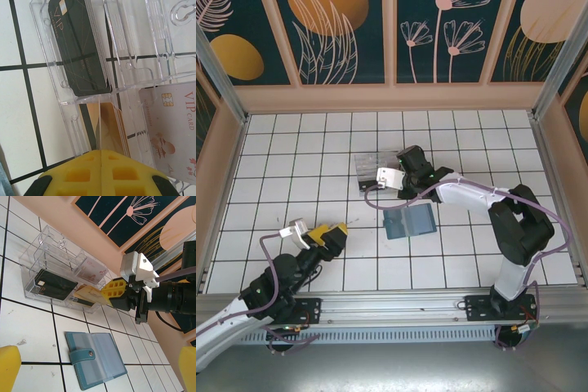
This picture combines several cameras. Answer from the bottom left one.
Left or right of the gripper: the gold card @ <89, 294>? left
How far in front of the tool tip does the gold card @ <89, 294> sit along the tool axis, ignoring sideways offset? approximately 255 millimetres
